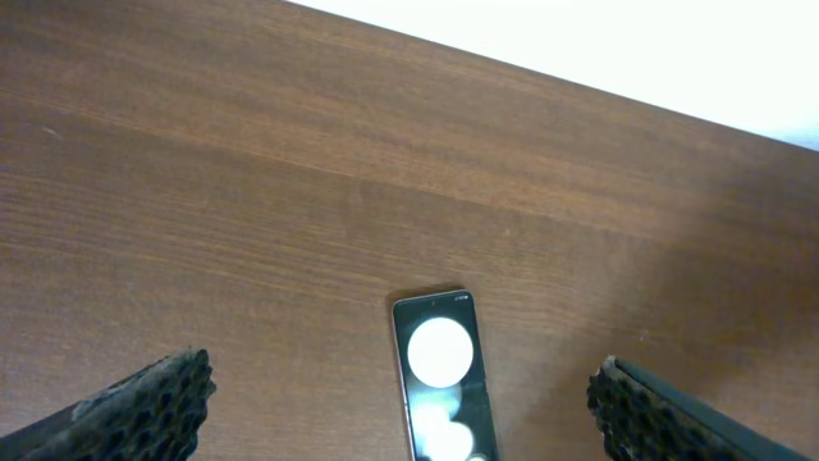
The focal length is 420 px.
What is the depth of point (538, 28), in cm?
36.2
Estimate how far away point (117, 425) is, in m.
0.066
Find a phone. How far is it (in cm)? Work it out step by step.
Pixel: (448, 409)
Edge pixels: (402, 387), (484, 374)
Apparent span = √((484 - 402)² + (387 - 374)²) = 83 px
Real span ≈ 7.1 cm
Depth = focal length · real span / apparent span = 420 · 7.1 / 83 = 35.9 cm
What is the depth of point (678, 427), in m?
0.071
